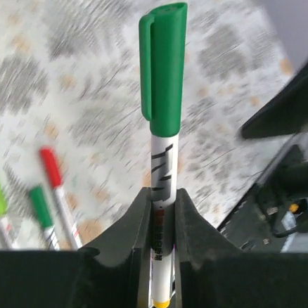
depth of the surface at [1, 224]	27 cm
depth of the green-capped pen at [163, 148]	11 cm
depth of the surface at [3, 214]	27 cm
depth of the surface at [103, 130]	36 cm
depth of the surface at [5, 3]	32 cm
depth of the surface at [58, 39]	35 cm
